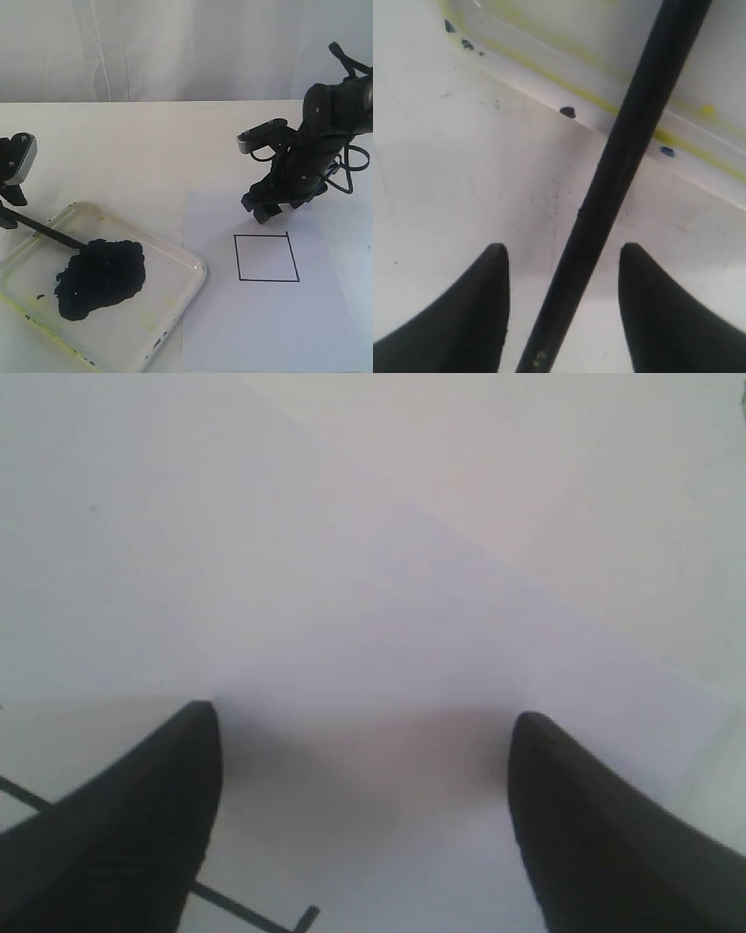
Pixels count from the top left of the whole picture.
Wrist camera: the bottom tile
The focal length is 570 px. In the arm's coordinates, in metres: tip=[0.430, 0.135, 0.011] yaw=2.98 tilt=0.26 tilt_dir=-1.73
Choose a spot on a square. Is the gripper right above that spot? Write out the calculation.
Square: at (232, 904)
Where the gripper would land: (368, 771)
Error right in the picture: about -0.030 m
Error up in the picture: about -0.030 m
Picture right, in the arm's axes = (cos(yaw), sin(yaw)) = (cos(2.98), sin(2.98)) = (-0.987, 0.161)
Picture up, in the arm's axes = (-sin(yaw), cos(yaw)) = (-0.161, -0.987)
Move = error right * picture right + error up * picture up = -0.030 * (-0.987, 0.161) + (-0.030) * (-0.161, -0.987) = (0.034, 0.025) m
Goal = tip + move = (0.430, 0.135) + (0.034, 0.025) = (0.464, 0.160) m
Distance to move = sqrt(0.034^2 + 0.025^2) = 0.042 m
Lined up (within 0.02 m)? 0.042 >= 0.02, so no
